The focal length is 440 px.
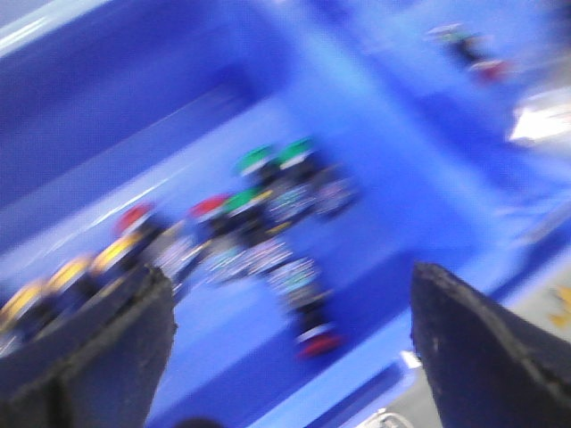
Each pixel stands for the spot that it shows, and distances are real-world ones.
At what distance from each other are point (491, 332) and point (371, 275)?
1.070 feet

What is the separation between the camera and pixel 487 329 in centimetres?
7.8

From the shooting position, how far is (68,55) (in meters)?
0.345

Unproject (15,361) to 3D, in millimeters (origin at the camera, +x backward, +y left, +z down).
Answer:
(-67, 41, 25)

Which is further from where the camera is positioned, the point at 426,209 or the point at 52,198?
the point at 52,198

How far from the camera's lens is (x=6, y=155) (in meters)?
0.387

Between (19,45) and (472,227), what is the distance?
33.4 centimetres

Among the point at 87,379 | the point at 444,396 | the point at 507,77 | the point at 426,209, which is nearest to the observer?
the point at 87,379

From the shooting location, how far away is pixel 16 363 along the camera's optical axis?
6.6cm

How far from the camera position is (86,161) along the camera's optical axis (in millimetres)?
452

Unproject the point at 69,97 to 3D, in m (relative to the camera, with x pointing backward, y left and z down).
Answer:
(-0.377, 0.186, -0.082)

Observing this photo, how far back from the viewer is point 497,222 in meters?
0.246

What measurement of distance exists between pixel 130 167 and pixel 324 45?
25.0 cm

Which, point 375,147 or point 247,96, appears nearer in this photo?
point 375,147

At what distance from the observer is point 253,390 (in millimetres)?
369

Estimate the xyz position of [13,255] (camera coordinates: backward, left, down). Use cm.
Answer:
(-42.3, 26.1, 5.9)

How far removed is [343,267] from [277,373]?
0.107 m

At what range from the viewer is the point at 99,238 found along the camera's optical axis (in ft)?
1.391

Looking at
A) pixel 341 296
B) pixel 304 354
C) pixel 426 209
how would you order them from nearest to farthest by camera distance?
pixel 426 209 → pixel 304 354 → pixel 341 296

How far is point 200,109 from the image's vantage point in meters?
0.473

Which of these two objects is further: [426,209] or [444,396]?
[426,209]

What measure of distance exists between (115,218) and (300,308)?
0.205 m

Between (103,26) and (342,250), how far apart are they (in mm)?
274
